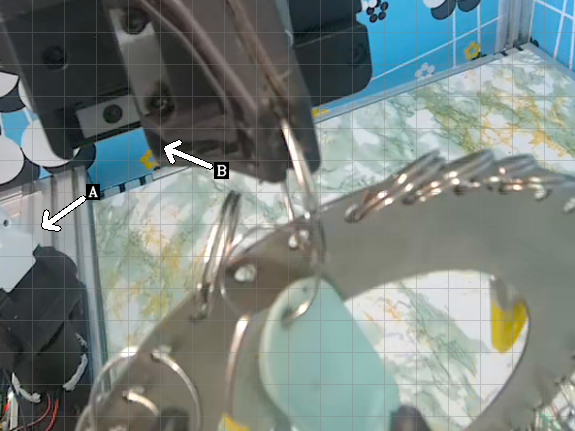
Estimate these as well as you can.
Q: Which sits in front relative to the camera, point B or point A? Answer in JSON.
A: {"estimate": "point B"}
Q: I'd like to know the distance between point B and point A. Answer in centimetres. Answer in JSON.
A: {"estimate_cm": 68.8}
